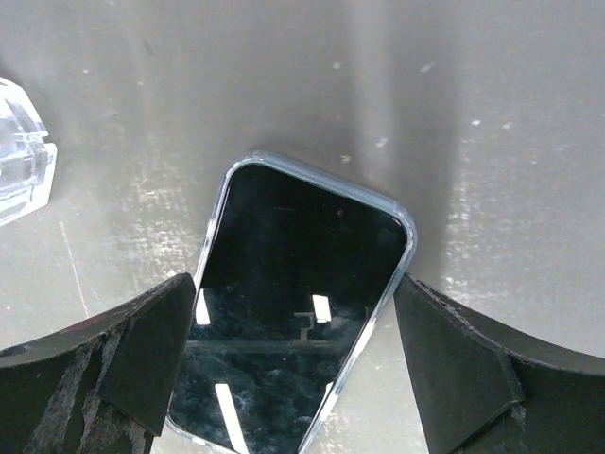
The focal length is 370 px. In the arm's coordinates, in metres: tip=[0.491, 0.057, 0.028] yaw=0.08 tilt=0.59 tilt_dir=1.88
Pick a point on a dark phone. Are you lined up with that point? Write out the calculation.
Dark phone: at (305, 257)
Spot straight below the gripper: (293, 280)
Gap right in the picture ≈ 0.006 m
Gap up in the picture ≈ 0.012 m
Picture right, in the arm's axes = (cos(yaw), sin(yaw)) = (cos(0.08), sin(0.08)) = (0.997, 0.080)
Picture up, in the arm's axes = (-sin(yaw), cos(yaw)) = (-0.080, 0.997)
Move = gap right * picture right + gap up * picture up = 0.006 * (0.997, 0.080) + 0.012 * (-0.080, 0.997) = (0.005, 0.012) m
Goal = tip + move = (0.491, 0.057) + (0.005, 0.012) = (0.496, 0.069) m
Distance to move = sqrt(0.005^2 + 0.012^2) = 0.013 m
Lined up (within 0.02 m)? 0.013 < 0.02, so yes
